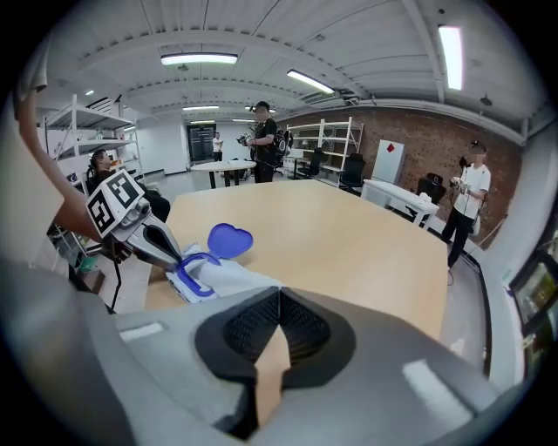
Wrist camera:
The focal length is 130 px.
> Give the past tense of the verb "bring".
The past tense of "bring" is "brought".
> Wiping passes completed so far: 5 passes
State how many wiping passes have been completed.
5 wiping passes have been completed.
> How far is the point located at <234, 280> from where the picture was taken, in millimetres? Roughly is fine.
roughly 208 mm
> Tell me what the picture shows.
A wide-angle view from a gripper shows a light tan table with a blue heart-shaped object on it, a second gripper with a black-and-white marker, and people standing in a large room.
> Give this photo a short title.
Grippers at a Workshop Table
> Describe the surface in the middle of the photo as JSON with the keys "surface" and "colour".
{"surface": "table", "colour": "light tan"}
